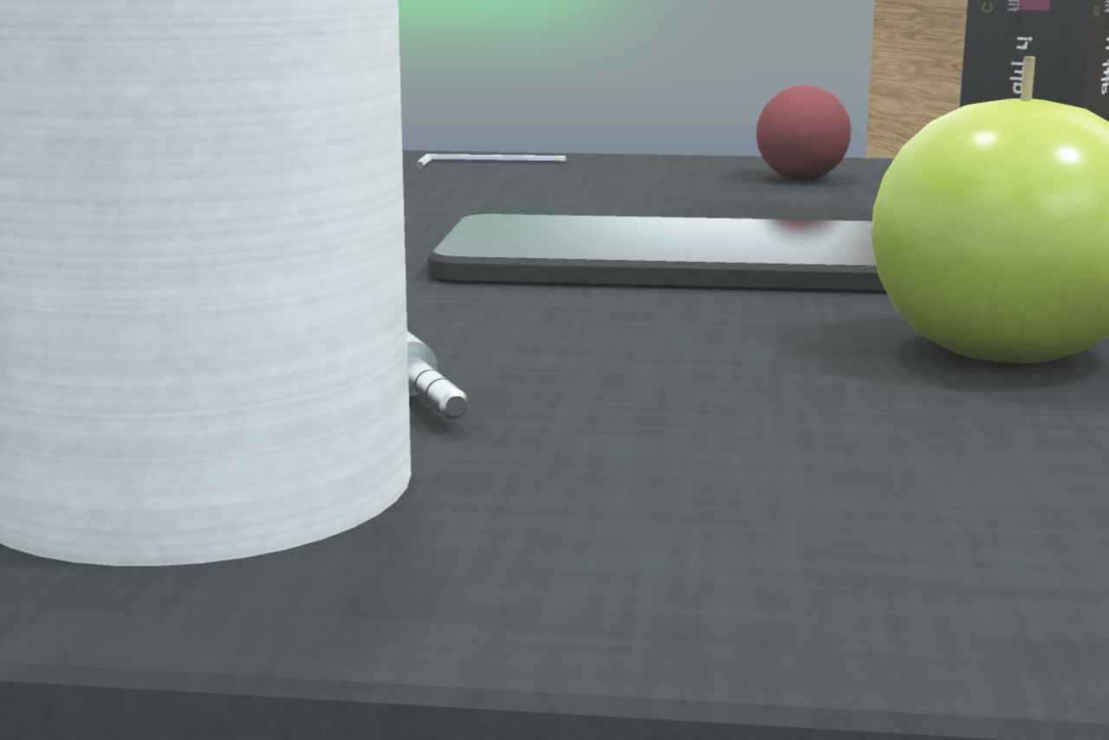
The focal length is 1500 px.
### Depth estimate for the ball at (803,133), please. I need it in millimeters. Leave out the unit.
617

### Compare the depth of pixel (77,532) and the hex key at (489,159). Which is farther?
hex key at (489,159)

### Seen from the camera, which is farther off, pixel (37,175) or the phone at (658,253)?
phone at (658,253)

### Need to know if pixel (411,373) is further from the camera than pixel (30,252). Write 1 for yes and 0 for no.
1

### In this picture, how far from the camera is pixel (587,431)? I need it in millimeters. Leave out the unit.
313

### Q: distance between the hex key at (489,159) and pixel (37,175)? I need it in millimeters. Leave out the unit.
466

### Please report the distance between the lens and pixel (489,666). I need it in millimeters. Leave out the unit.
212

